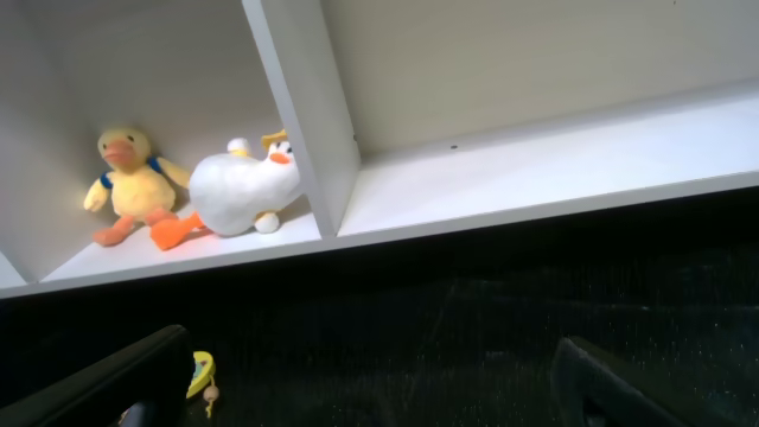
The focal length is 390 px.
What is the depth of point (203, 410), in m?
0.306
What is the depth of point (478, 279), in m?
0.365
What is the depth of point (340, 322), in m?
0.360
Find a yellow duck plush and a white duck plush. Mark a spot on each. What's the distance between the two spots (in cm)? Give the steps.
Yellow duck plush: pixel (144, 196), depth ≈ 43.2 cm
White duck plush: pixel (243, 187), depth ≈ 34.0 cm
Difference in the image plane ≈ 14.4 cm
Depth difference = 43.2 - 34.0 = 9.2 cm
Total distance = √(difference in the image plane² + depth difference²) = √(14.4² + 9.2²) = 17.1 cm
